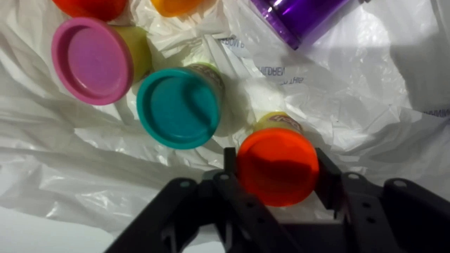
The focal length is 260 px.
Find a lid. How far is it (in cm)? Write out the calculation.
Pixel: (277, 168)
Edge pixels: (274, 128), (282, 206)
Size in the image = sqrt((282 - 274)^2 + (206 - 128)^2) = 78 px
Actual size ≈ 4.5 cm
Depth = focal length * actual size / size in the image = 260 * 4.5 / 78 = 15.0 cm
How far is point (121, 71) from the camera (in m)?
0.15
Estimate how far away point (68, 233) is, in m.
0.32
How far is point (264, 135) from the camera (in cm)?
14.5
